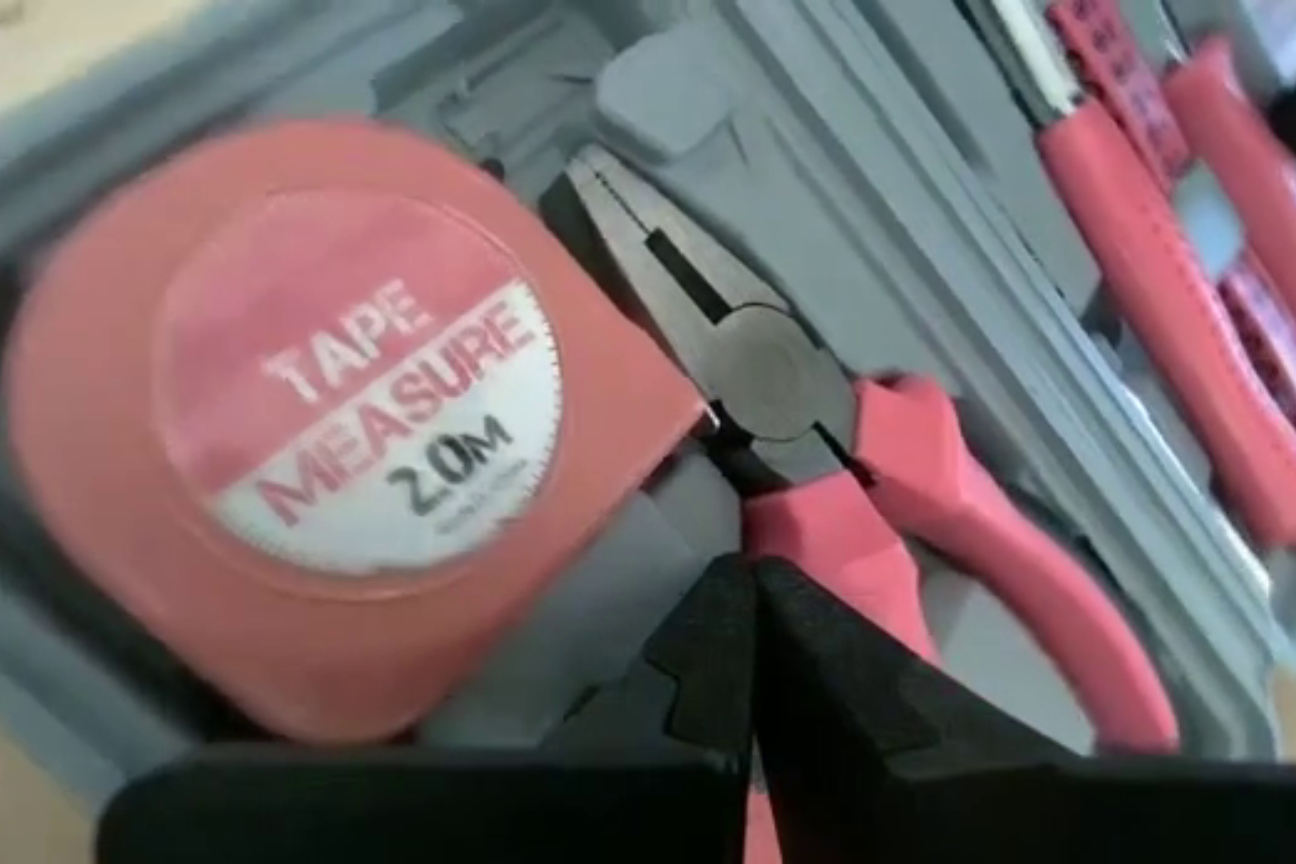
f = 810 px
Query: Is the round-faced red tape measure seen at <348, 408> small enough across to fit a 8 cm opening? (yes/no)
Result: Yes.
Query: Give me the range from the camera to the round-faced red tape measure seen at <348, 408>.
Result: Around 8.3 cm.
